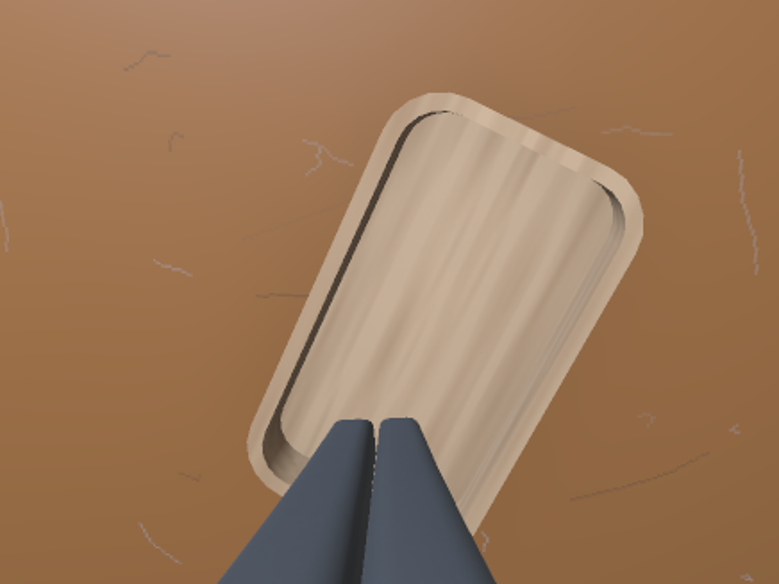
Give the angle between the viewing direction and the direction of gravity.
18°
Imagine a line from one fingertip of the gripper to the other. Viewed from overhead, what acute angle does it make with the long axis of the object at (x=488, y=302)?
62°
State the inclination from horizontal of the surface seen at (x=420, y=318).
0°
